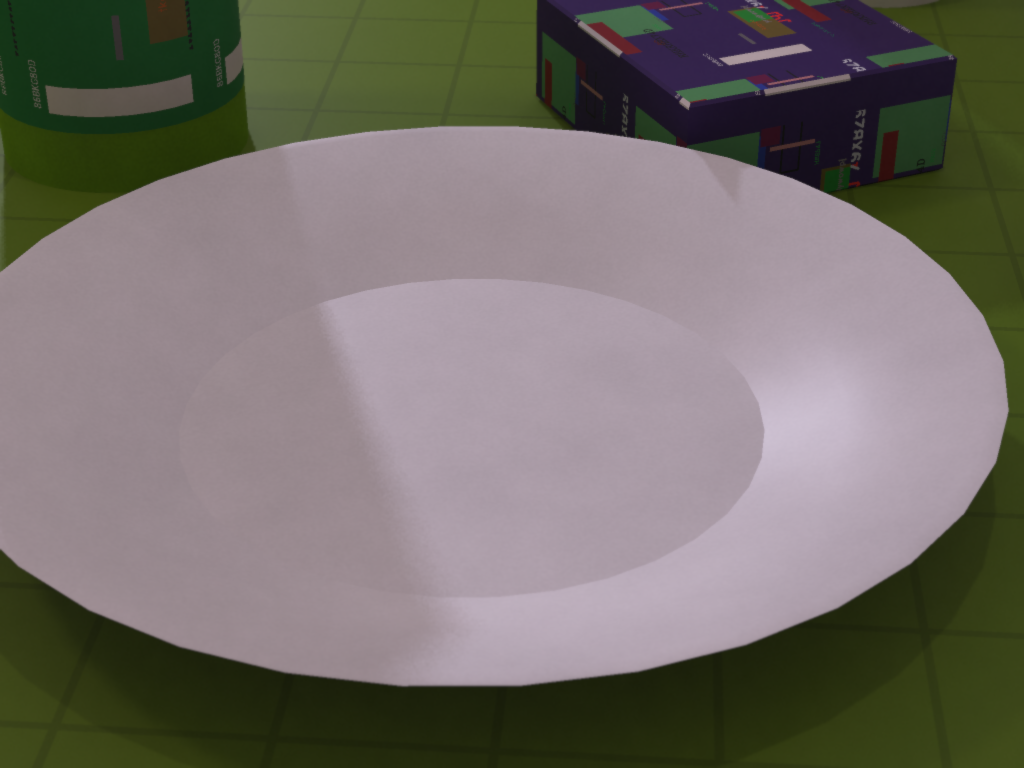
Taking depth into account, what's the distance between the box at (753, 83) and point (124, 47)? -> 142 millimetres.
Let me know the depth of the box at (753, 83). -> 418 millimetres.
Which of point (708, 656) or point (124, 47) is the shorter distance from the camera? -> Point (708, 656).
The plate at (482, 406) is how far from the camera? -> 350 millimetres.
